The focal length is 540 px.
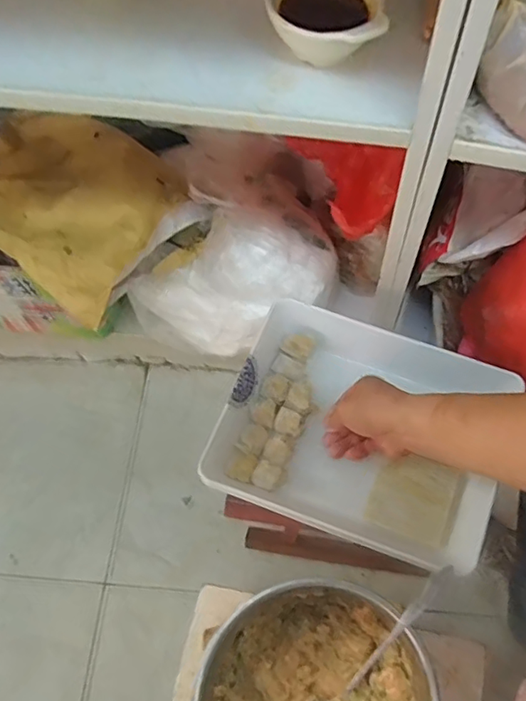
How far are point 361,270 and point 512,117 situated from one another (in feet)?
1.31

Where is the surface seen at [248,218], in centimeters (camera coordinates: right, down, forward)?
(-1.7, -17.7, 79.5)

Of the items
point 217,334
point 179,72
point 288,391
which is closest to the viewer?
point 179,72

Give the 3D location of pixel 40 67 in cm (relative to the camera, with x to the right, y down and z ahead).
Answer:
(-18.8, -23.9, 53.3)

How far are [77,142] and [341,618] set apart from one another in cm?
74.6

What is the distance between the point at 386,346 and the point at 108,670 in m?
0.64

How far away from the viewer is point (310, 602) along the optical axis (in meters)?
0.46

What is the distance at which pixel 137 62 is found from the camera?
20.99 inches

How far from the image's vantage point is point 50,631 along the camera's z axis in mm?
817

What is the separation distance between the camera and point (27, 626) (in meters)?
0.82

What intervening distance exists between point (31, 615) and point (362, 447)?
595 millimetres

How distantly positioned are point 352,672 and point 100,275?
0.56m

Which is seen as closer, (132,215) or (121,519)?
(132,215)

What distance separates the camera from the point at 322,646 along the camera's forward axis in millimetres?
430

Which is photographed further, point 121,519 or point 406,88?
point 121,519

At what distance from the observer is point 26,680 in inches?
30.62

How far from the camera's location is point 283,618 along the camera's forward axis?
462 millimetres

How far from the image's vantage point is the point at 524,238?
26.76 inches

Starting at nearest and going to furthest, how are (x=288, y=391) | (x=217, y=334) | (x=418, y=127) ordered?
(x=418, y=127), (x=288, y=391), (x=217, y=334)

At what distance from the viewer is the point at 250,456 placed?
2.022 feet

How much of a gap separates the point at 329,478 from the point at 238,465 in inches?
4.22

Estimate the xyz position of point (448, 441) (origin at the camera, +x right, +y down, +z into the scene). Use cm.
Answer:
(16.0, 7.9, 44.8)
